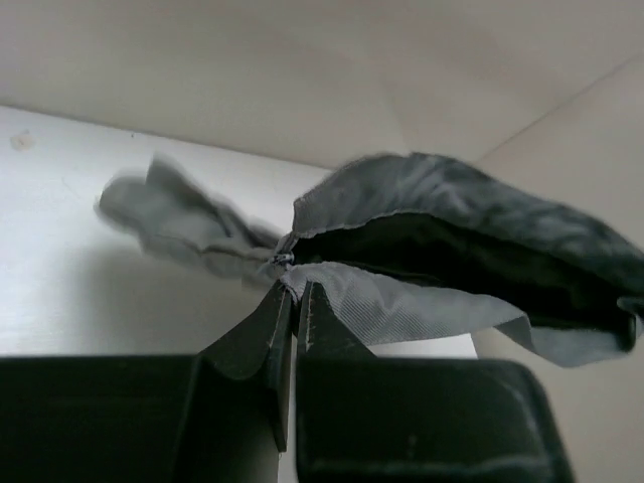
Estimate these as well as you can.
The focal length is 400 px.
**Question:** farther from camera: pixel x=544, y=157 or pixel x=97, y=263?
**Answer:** pixel x=544, y=157

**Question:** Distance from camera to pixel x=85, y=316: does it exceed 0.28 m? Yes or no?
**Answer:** yes

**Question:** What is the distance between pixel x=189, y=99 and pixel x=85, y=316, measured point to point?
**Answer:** 0.332 m

